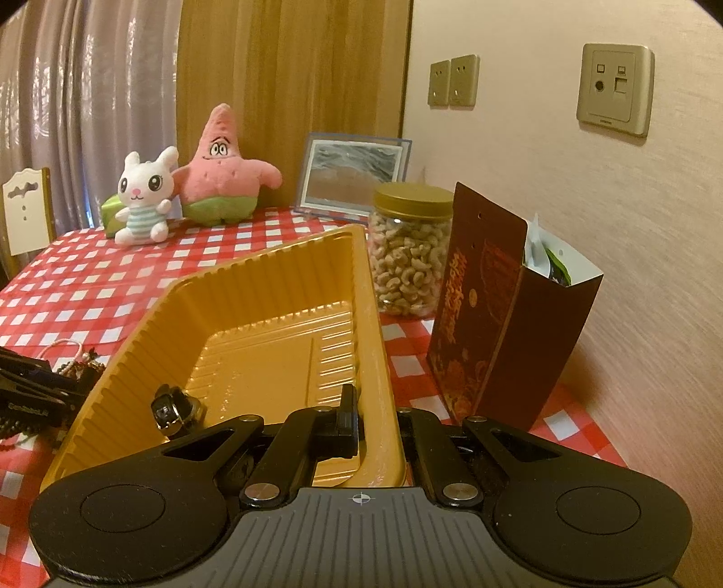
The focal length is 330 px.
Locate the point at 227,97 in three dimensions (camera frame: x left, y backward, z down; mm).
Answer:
(281, -562, -450)

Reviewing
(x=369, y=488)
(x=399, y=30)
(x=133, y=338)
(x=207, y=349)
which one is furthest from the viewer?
(x=399, y=30)

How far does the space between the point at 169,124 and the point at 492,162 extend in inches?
58.43

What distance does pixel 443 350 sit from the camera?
272mm

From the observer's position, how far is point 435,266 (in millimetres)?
355

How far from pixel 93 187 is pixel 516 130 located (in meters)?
1.79

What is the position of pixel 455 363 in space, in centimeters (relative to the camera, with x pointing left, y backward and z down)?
(-7.0, -24.4, 3.8)

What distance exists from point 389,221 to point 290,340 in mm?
166

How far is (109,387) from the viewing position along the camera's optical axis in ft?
0.56

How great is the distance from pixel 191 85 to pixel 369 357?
0.73 metres

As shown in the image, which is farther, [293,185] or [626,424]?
[293,185]

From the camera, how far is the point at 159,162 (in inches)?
19.42

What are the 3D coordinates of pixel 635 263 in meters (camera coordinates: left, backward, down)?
(-0.224, -0.207, -0.040)

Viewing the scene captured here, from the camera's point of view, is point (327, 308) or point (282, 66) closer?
point (327, 308)

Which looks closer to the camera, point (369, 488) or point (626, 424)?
point (369, 488)

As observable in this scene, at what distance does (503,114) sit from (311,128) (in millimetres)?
436

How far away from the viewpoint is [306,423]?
0.09 m

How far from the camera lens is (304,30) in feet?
1.68

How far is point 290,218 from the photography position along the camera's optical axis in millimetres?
656

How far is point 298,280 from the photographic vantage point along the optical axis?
0.29 meters

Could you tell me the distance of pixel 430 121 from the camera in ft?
1.80

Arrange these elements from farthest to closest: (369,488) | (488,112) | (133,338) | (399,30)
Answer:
(399,30)
(488,112)
(133,338)
(369,488)

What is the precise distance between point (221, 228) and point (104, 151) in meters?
1.26
